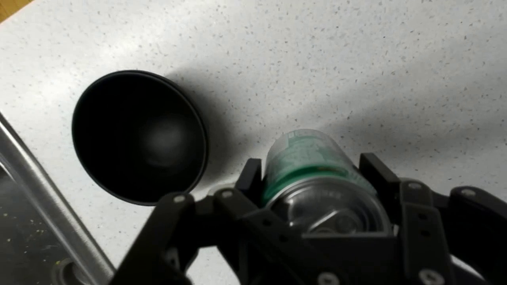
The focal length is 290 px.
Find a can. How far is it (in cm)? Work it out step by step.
Location: (319, 194)
Opposite edges: (264, 179), (370, 183)
Span in the image = √((370 - 264)² + (183 - 179)²) = 106 px
Actual span ≈ 4.8 cm
Distance = focal length × actual span / span in the image = 290 × 4.8 / 106 = 13.1 cm
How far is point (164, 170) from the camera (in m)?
0.296
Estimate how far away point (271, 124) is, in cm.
29.1
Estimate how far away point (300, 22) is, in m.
0.262
